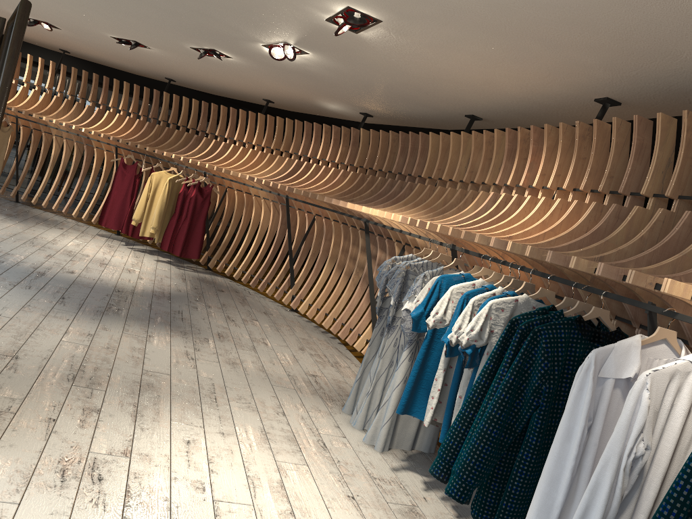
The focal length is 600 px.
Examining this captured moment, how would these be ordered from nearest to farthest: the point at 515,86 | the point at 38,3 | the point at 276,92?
the point at 515,86 → the point at 38,3 → the point at 276,92

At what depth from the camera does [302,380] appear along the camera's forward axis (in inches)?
198

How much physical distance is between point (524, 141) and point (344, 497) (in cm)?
312

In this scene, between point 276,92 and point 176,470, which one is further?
point 276,92

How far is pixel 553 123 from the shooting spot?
5.52 m

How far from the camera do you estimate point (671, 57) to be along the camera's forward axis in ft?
10.9

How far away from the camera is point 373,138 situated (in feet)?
24.0

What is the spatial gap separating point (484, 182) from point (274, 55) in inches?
93.7

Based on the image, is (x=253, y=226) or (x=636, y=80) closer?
(x=636, y=80)

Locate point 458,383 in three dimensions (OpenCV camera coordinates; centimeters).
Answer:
(64, 76, 339)

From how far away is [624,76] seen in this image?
3.80m

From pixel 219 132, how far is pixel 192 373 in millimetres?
5829

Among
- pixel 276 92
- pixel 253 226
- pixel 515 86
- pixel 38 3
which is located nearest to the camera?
pixel 515 86

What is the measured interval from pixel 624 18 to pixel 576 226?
129cm

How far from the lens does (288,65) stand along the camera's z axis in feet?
20.9

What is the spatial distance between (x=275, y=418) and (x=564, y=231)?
230cm

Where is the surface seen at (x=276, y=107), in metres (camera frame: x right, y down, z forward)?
(-1.14, -2.33, 9.85)

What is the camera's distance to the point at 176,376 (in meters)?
4.24

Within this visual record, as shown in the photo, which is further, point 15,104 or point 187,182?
point 15,104

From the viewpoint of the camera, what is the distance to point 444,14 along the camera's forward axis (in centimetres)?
366

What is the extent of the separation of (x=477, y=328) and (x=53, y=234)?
285 inches

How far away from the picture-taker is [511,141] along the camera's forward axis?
16.5 ft

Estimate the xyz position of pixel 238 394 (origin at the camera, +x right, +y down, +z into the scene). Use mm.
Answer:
(-761, 1029, 4229)
